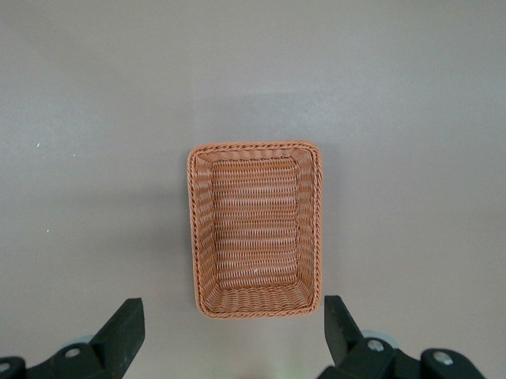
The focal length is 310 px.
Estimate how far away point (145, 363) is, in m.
0.683
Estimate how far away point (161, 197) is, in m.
0.626
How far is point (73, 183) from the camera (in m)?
0.623
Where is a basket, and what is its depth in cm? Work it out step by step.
Location: (255, 191)
Endpoints: (253, 142), (260, 316)
Span in pixels = √((260 − 253)² + (316 − 142)²) = 174 px
True span ≈ 34.5 cm
Depth = focal length × true span / span in pixels = 310 × 34.5 / 174 = 61.5 cm
